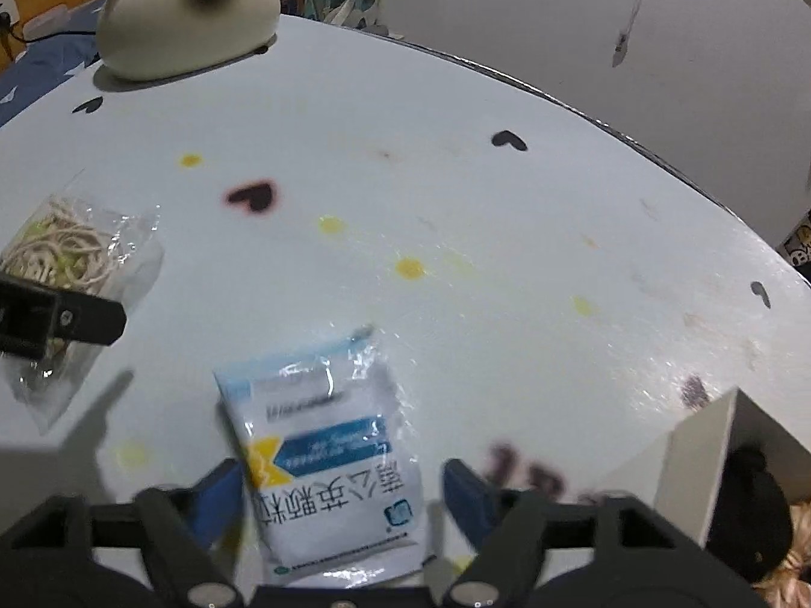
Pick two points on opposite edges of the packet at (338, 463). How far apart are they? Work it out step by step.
True size ≈ 5.0 cm
Endpoints: (251, 485), (406, 446)
Size in pixels = √((406 - 251)² + (485 - 446)²) = 160 px
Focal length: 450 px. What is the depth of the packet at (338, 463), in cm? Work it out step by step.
Distance from the camera = focal length × true size / size in pixels = 450 × 5.0 / 160 = 14.1 cm
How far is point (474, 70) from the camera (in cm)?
35.6
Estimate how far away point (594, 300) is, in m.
0.231
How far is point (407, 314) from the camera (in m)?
0.216
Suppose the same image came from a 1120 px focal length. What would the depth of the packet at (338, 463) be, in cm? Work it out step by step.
Distance from the camera = focal length × true size / size in pixels = 1120 × 5.0 / 160 = 35.0 cm
